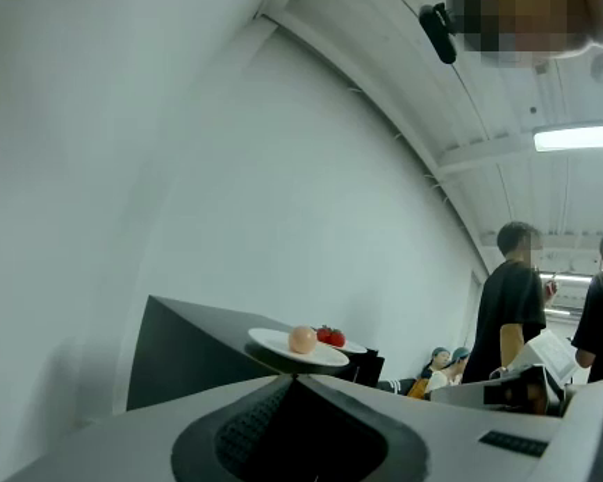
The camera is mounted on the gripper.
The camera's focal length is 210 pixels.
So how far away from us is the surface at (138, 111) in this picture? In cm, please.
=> The depth is 72 centimetres.
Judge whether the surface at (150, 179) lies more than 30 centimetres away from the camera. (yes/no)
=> Yes
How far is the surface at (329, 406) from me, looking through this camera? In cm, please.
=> That's 7 centimetres.
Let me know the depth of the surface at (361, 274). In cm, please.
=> Around 138 centimetres.
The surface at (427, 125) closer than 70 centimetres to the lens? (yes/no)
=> No
